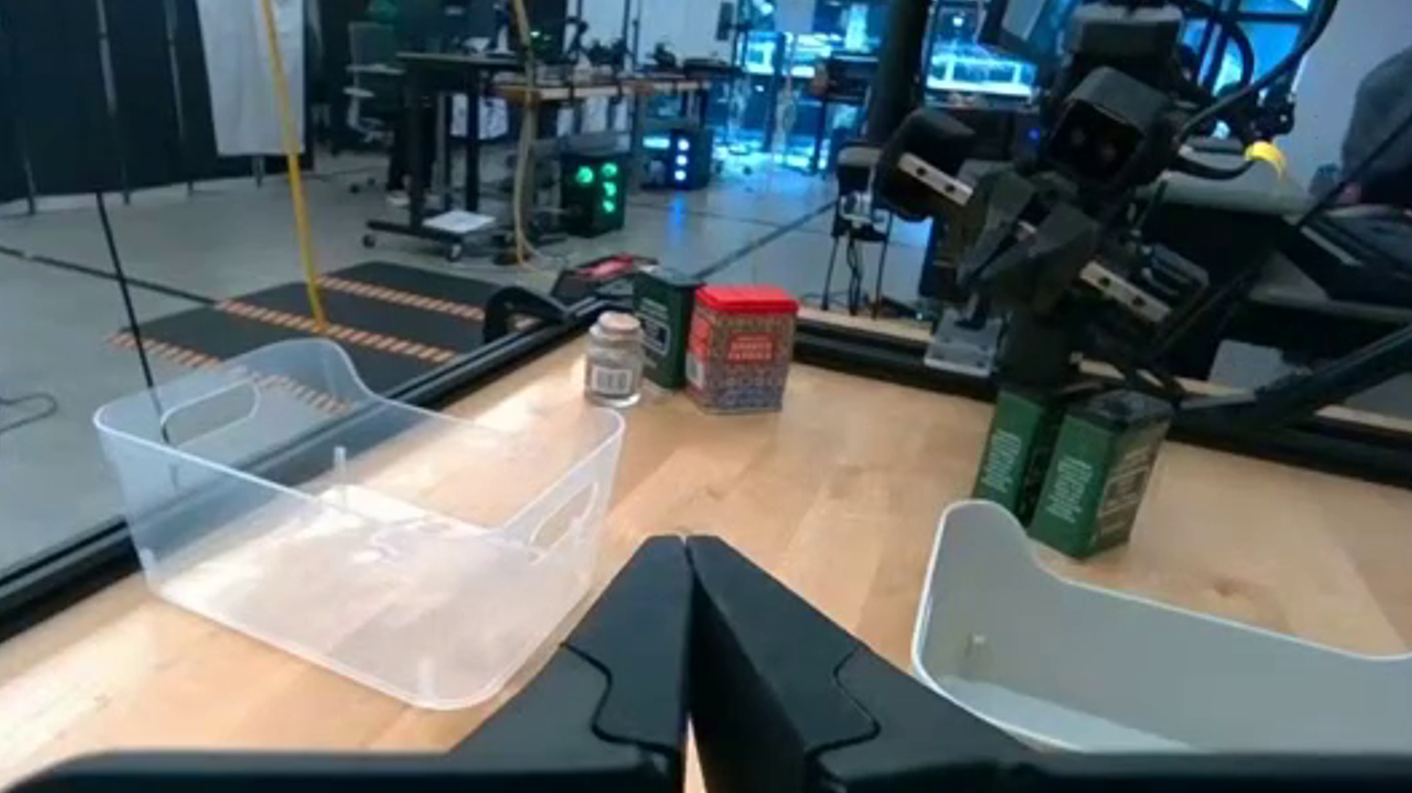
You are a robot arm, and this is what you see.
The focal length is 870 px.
I'm curious how wide the red-lidded spice box is. roughly 7.4cm
How far off is the red-lidded spice box from whoever took this picture? roughly 58.8cm
please estimate depth for the small jar roughly 59.6cm
